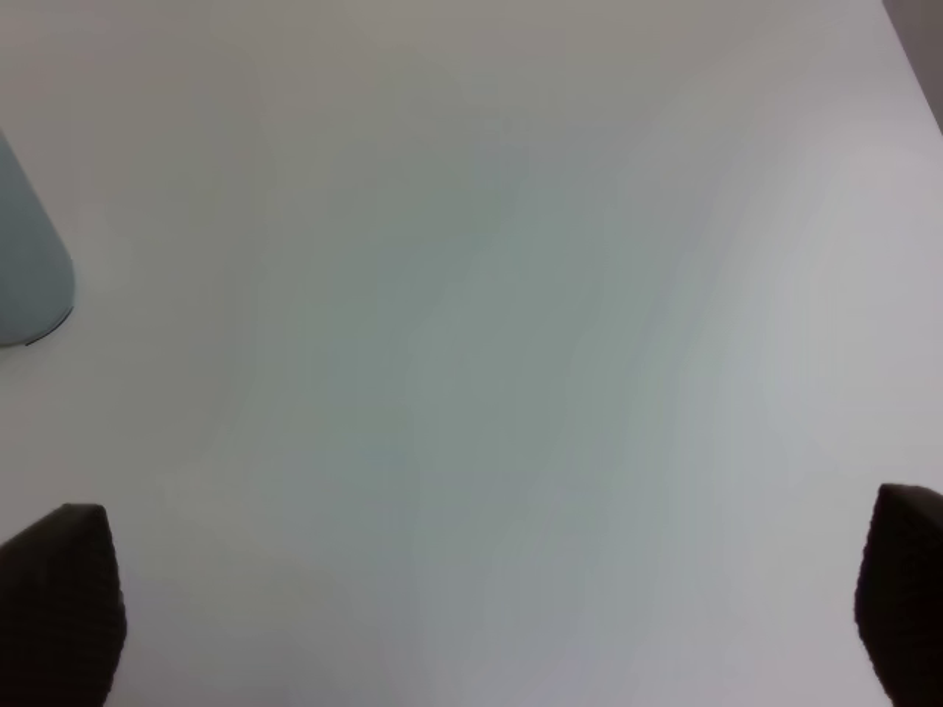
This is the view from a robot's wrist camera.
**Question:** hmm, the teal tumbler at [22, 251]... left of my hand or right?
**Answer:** left

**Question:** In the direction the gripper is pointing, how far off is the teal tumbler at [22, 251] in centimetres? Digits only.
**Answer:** 29.6

